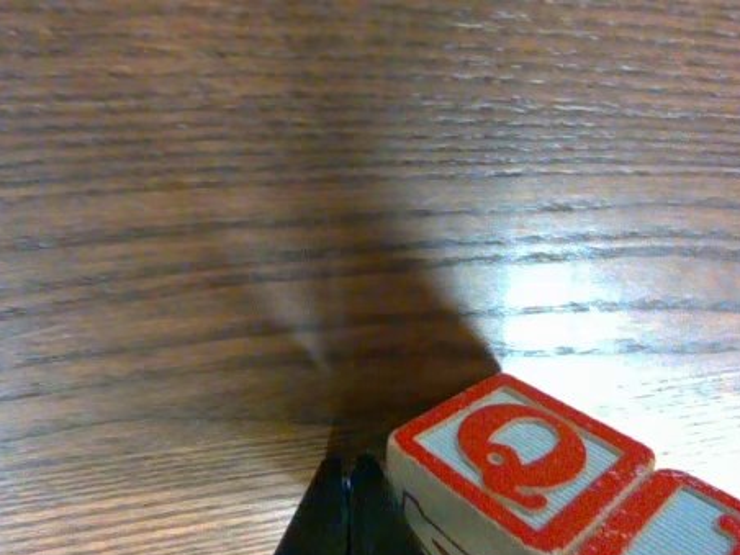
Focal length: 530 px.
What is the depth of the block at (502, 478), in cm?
7.7
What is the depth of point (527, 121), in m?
0.081
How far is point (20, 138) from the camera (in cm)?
6.2
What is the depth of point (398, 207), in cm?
8.0
